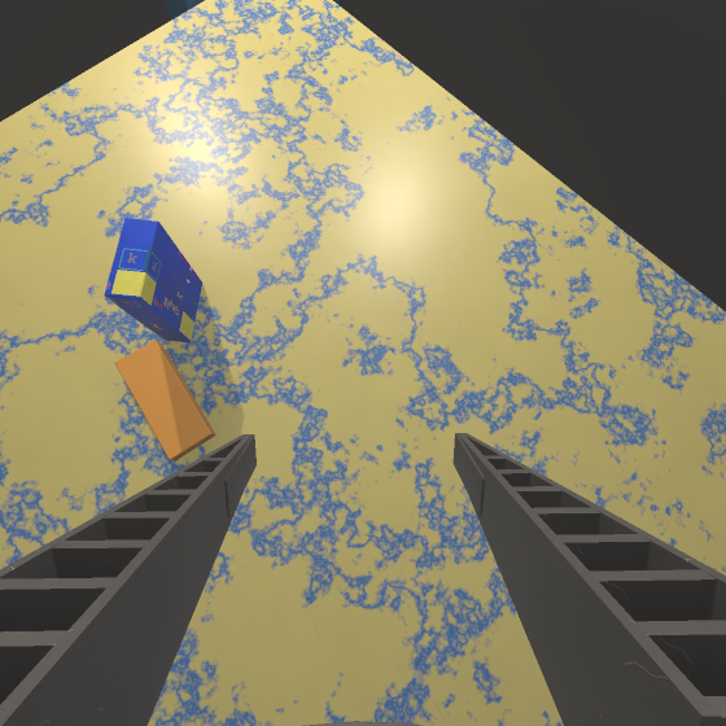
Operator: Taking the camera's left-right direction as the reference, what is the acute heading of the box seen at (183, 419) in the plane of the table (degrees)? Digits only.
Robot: 55
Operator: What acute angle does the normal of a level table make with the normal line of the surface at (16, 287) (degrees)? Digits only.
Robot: 0
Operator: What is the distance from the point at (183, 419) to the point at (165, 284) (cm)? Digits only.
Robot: 13.0
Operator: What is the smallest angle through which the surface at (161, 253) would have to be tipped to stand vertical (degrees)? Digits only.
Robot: 0
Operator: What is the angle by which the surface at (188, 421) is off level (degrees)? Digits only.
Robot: 0
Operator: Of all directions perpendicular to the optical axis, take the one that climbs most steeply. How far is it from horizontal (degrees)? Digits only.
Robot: 15
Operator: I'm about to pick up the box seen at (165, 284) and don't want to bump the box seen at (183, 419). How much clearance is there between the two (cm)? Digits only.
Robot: 0.5
